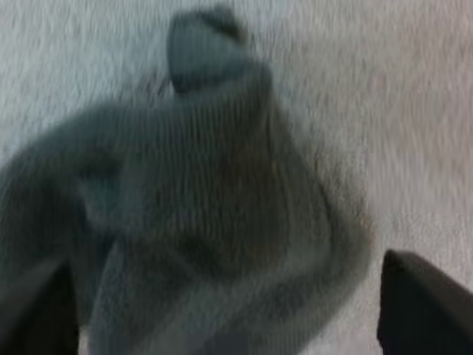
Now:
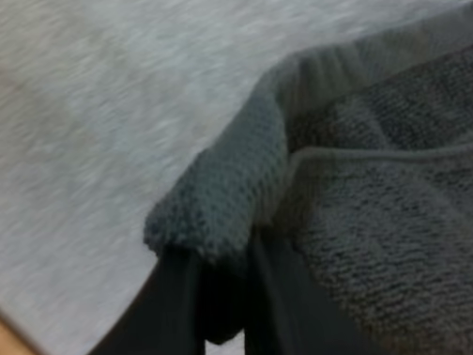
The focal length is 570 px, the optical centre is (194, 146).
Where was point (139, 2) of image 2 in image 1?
out of view
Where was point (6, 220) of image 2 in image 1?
out of view
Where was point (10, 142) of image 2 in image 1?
out of view
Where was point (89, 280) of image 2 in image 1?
out of view
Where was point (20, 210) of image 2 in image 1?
out of view
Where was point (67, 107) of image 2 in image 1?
out of view
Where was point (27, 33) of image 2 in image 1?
out of view
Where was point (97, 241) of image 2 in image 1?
out of view
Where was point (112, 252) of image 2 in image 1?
out of view
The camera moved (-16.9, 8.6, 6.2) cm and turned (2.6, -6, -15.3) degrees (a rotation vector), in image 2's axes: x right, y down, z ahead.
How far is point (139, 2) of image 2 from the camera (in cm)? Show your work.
Match in image 1: out of view, so can't triangulate
Estimated depth: about 29.3 cm
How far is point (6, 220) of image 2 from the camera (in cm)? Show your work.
Match in image 1: out of view, so can't triangulate
Estimated depth: about 31.0 cm
